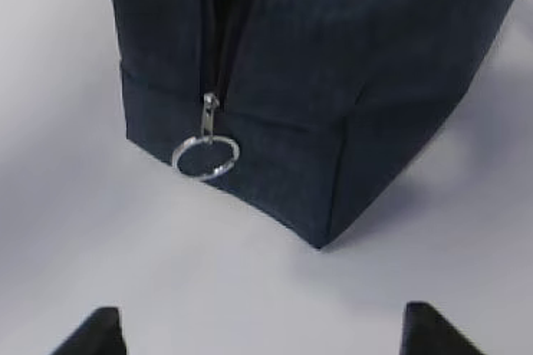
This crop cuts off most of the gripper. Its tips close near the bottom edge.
From the wrist camera view, how far is the bag @ (306,29) from the fingertips? Tell me briefly.
Straight-line range from the fingertips to the bag @ (306,29): 13.2 centimeters.
